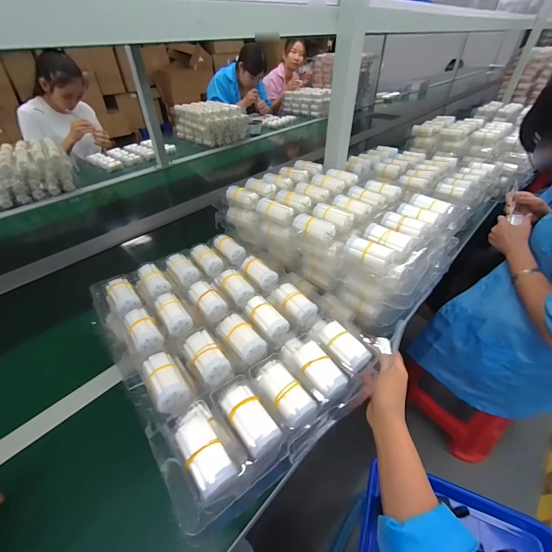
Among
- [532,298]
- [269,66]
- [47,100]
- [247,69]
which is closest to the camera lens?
[532,298]

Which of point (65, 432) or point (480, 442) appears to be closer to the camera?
point (65, 432)

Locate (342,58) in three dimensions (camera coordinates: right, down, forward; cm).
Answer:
(13.1, -43.1, 56.6)

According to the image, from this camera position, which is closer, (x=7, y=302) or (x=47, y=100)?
(x=7, y=302)

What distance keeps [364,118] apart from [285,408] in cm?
239.3

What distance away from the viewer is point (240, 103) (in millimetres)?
1736

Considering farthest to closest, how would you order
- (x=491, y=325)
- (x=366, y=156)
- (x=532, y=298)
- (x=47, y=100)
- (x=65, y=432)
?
(x=47, y=100), (x=366, y=156), (x=491, y=325), (x=532, y=298), (x=65, y=432)

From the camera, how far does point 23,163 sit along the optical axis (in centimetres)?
90.3

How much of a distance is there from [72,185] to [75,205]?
7.8 cm

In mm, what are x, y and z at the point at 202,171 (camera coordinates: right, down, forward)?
(-383, -536, 1453)

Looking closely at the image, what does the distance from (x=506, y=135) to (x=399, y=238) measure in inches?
35.44

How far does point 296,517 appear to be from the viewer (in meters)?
0.77

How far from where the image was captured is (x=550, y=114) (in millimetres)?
610

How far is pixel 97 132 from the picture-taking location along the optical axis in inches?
50.44

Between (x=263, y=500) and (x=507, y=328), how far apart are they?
0.69 meters

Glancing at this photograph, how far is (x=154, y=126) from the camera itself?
113.5 centimetres

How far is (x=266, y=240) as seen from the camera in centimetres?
56.2

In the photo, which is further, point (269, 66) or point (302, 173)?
point (269, 66)

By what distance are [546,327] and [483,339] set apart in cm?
15.2

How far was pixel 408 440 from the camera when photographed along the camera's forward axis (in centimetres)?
35.6

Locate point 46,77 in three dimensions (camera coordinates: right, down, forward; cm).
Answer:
(-92.6, -79.7, 111.9)

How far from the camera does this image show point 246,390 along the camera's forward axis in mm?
311

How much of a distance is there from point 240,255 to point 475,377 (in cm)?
75.2
